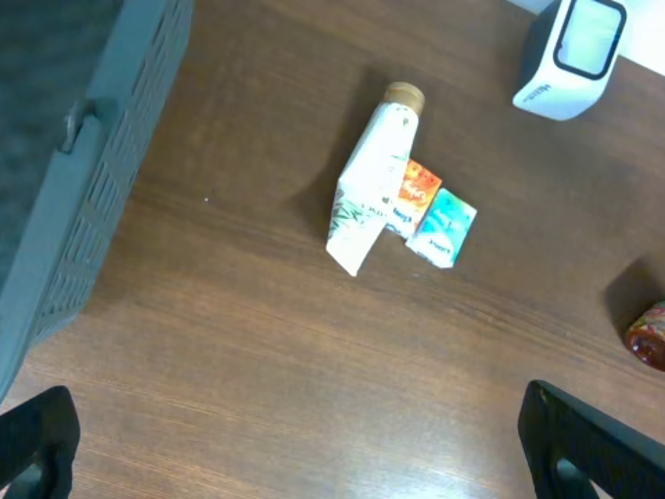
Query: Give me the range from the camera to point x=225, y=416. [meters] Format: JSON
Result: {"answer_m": 0.439}
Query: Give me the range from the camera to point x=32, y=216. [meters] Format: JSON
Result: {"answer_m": 0.200}
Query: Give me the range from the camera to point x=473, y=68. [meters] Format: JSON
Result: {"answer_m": 0.578}
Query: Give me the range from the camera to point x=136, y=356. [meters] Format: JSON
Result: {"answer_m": 0.424}
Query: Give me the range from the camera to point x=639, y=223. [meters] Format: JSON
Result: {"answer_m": 0.615}
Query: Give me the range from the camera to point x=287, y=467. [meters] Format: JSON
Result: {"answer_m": 0.450}
